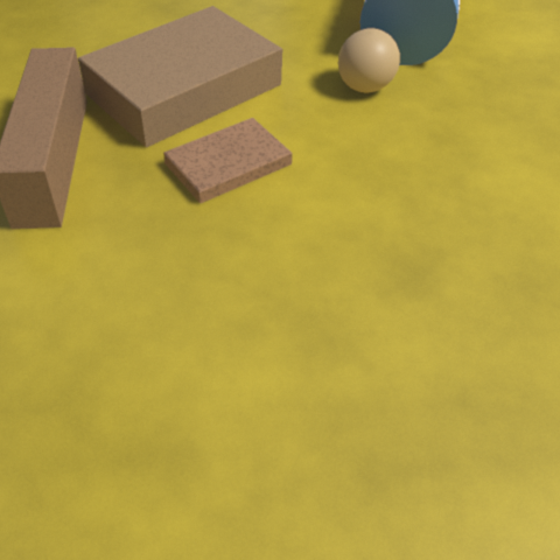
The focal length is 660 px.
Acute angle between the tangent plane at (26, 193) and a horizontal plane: 90°
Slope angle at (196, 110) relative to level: 90°
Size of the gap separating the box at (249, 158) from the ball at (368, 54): 2.7 in
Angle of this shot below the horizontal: 49°
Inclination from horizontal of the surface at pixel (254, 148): 0°
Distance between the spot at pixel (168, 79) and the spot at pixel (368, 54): 4.9 in
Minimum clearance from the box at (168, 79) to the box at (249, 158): 0.8 in
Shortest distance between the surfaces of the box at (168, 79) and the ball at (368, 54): 1.4 in
